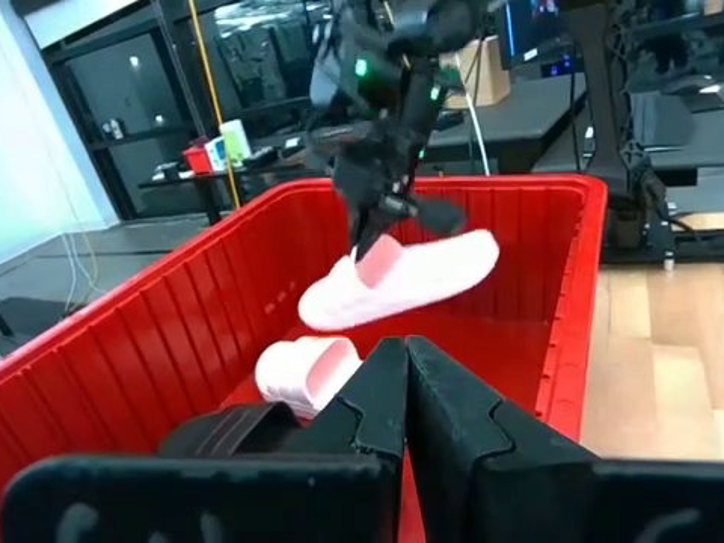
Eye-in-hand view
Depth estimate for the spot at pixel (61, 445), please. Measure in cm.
43.1 centimetres
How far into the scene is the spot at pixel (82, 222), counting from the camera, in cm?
518.6 centimetres
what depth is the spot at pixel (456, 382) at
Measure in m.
0.080 metres
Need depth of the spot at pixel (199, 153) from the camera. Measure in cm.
277.2 centimetres
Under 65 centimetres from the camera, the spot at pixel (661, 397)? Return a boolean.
true
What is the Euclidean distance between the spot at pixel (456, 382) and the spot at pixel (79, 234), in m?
5.977 metres
